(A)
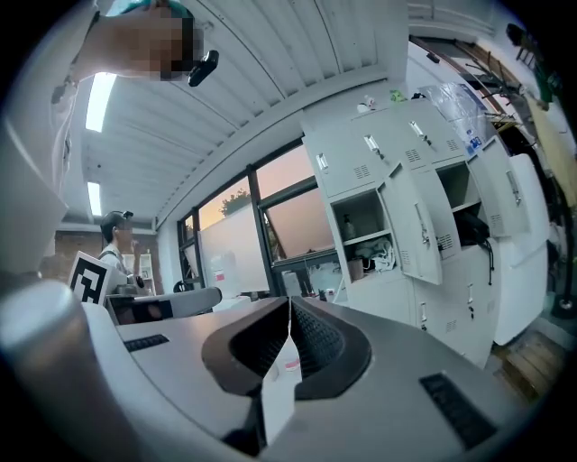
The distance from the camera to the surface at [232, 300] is 1.2 m.
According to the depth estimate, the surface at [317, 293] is 1.6 m from the camera.
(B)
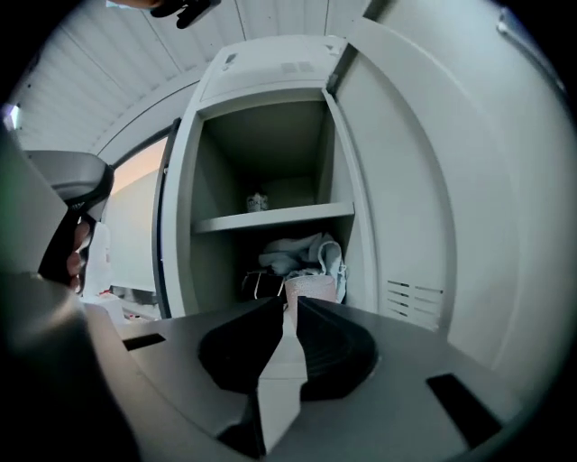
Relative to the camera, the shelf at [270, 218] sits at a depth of 0.2 m.
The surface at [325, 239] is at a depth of 0.3 m.
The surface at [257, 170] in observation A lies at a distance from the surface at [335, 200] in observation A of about 1.7 m.
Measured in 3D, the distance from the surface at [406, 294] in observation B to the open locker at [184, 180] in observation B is 0.3 m.
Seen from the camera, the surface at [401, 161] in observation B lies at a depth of 0.1 m.
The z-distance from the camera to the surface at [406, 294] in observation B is 0.1 m.
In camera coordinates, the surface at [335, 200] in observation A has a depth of 0.7 m.
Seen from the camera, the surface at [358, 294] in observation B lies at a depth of 0.2 m.
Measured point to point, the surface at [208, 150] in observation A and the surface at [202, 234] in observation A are 1.6 m apart.
